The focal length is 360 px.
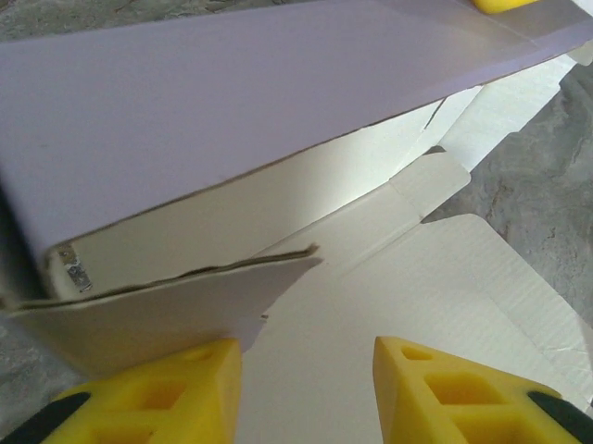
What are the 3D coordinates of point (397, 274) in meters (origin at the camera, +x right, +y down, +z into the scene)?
(0.059, 0.032, 0.223)

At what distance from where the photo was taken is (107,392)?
2.52 inches

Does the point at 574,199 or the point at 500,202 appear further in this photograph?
the point at 574,199

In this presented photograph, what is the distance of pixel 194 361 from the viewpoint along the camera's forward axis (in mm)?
77

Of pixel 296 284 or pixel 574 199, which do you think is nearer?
pixel 296 284

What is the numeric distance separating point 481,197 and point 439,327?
0.403 ft

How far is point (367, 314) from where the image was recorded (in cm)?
20.3

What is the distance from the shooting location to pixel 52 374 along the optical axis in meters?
0.15

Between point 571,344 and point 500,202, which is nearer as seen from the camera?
point 571,344

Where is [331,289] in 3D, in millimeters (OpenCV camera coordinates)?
(17, 38, 205)

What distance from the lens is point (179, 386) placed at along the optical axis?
6.9 centimetres

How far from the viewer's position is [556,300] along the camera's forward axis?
0.24 meters

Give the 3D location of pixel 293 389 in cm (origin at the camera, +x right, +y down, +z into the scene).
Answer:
(-0.4, 8.0, 17.2)

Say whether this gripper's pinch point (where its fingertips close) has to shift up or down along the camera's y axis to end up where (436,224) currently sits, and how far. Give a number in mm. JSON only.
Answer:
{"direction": "up", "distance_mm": 34}

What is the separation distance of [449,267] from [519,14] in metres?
0.15

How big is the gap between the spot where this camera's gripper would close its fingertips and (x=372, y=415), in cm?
10.6

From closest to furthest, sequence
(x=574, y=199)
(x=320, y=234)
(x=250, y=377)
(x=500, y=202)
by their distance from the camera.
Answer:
(x=250, y=377) → (x=320, y=234) → (x=500, y=202) → (x=574, y=199)

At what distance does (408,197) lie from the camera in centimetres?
26.0

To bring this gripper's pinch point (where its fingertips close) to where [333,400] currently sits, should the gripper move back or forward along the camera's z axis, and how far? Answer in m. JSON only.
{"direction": "forward", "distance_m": 0.081}

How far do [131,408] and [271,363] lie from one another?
11.7 cm

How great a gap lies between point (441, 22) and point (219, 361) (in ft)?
0.36

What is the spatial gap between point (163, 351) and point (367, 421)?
13.3cm

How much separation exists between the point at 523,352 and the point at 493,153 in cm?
17.6

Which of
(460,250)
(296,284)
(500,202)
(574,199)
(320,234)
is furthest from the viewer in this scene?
(574,199)

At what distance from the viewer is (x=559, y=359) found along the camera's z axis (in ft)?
0.72

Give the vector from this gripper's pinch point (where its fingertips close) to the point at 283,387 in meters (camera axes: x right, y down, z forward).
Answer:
(-0.009, 0.043, 0.078)

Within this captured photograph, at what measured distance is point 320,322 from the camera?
0.634ft
